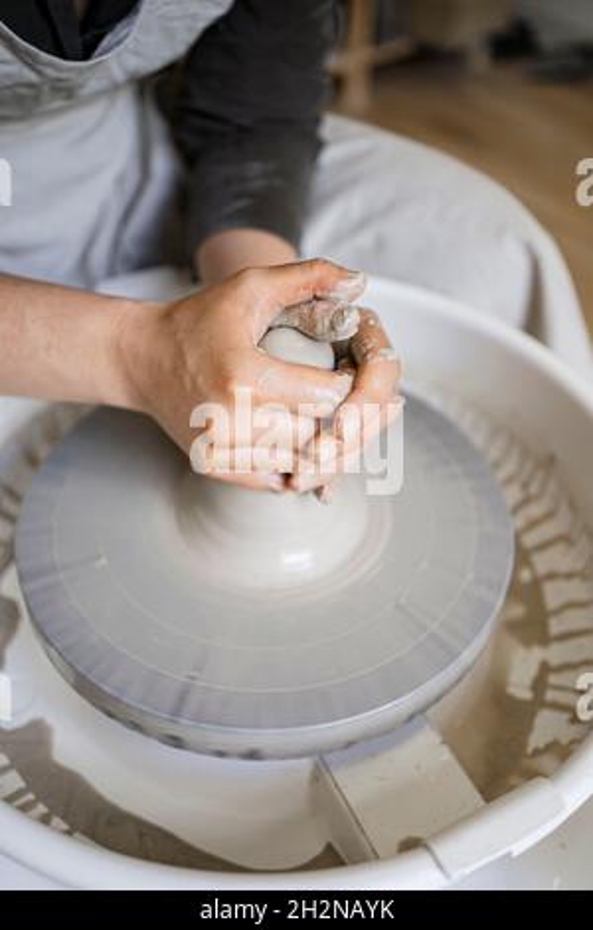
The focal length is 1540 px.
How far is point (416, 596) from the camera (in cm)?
94.8
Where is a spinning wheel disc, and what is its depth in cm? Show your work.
Location: (257, 632)
Endpoints: (24, 588), (499, 604)
Size in the image = √((499 - 24)² + (604 - 588)²) = 475 px
Real size ≈ 29.0 cm
Distance = focal length × real size / size in the image = 1540 × 29.0 / 475 = 94.0 cm
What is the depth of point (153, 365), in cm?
91.8
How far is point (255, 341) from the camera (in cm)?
88.3
